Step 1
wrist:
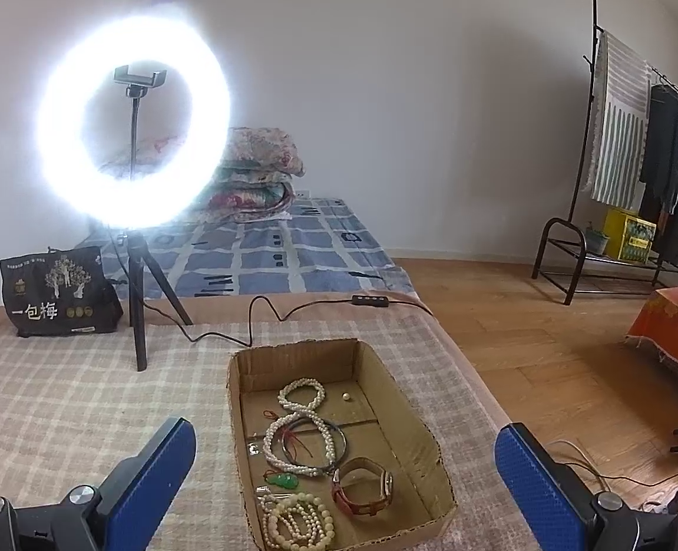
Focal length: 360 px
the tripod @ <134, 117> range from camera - 38.5 cm
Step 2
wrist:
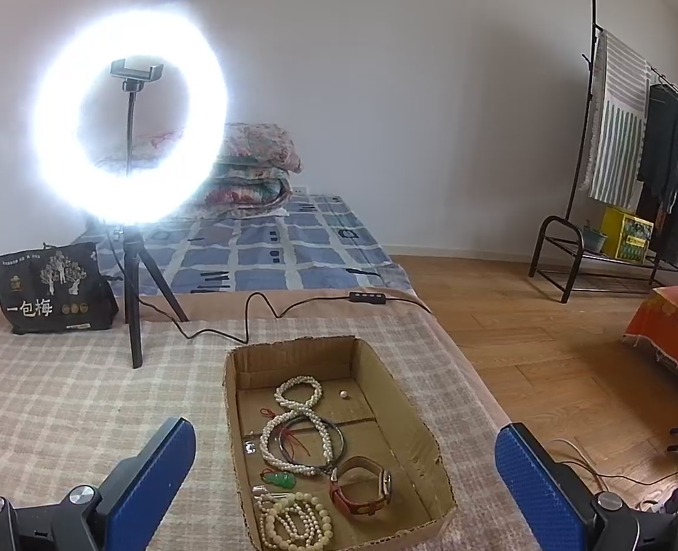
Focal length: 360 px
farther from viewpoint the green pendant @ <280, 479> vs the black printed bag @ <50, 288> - The black printed bag
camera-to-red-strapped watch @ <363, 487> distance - 30.8 cm
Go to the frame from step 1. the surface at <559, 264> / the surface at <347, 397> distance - 216.2 cm
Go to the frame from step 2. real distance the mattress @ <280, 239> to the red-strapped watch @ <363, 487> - 81.9 cm
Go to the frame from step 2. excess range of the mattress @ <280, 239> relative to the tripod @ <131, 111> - 66.5 cm
